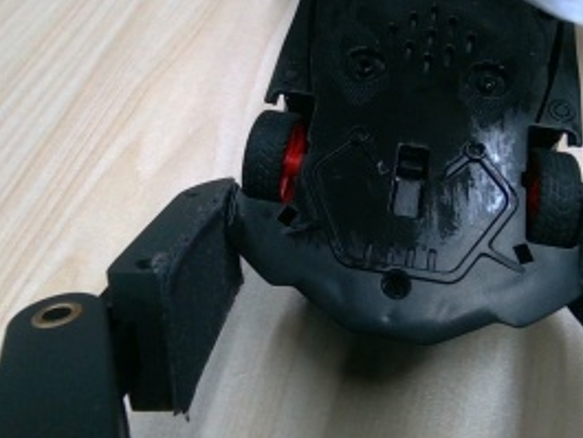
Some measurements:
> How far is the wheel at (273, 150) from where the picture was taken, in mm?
~84 millimeters.
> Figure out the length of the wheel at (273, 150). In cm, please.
~1.6 centimeters.
